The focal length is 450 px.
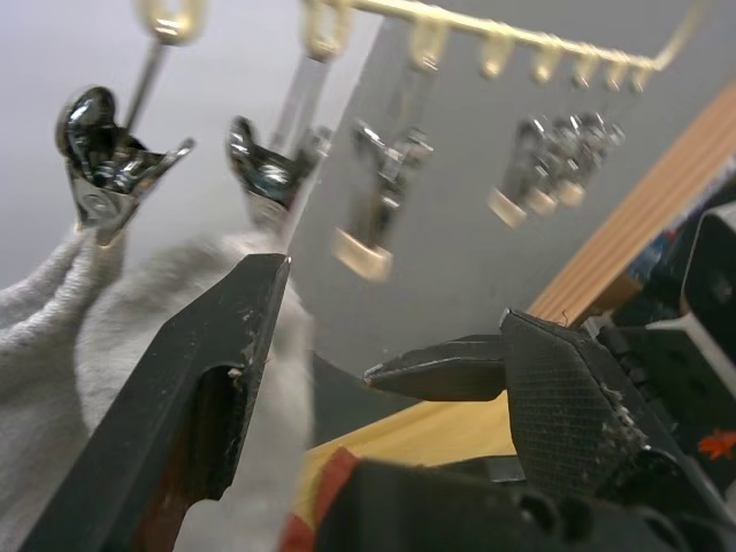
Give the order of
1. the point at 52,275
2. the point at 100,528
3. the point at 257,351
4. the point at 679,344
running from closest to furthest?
the point at 100,528
the point at 257,351
the point at 52,275
the point at 679,344

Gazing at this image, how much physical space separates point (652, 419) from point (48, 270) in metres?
0.118

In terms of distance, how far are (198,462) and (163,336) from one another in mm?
19

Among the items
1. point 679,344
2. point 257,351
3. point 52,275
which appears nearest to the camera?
point 257,351

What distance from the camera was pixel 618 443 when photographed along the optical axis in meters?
0.062

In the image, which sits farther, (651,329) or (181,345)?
(651,329)

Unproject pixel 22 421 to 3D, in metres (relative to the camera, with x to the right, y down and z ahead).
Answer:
(-0.082, 0.035, 0.106)

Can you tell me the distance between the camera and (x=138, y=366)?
0.062 meters

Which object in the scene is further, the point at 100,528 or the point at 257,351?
the point at 257,351

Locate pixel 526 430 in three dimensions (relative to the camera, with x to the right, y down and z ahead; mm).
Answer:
(29, 29, 83)

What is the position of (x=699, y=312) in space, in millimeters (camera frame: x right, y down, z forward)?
(93, 11, 124)

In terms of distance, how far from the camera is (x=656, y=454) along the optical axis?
5.9 cm

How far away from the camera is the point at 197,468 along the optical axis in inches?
2.47

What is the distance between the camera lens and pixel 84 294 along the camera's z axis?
9.7 centimetres

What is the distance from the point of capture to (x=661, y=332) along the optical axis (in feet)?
0.458

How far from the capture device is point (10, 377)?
10.2 cm

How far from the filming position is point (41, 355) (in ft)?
0.322

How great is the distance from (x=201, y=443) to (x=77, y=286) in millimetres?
54

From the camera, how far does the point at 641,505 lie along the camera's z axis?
0.062 meters

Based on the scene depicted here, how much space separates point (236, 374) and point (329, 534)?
2.6 cm

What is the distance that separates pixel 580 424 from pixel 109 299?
9.4 cm

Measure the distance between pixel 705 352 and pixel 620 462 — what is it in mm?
89

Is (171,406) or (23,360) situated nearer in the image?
(171,406)
